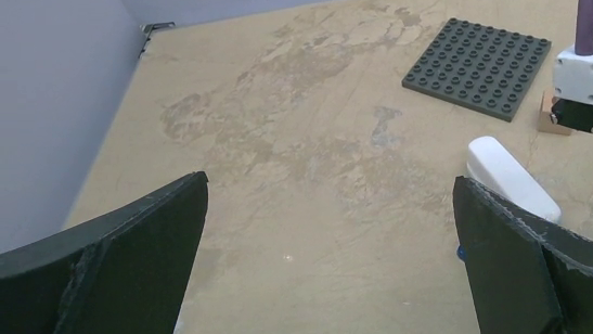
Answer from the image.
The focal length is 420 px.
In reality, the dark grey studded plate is 4.9 inches wide.
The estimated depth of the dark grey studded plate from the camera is 18.8 inches.
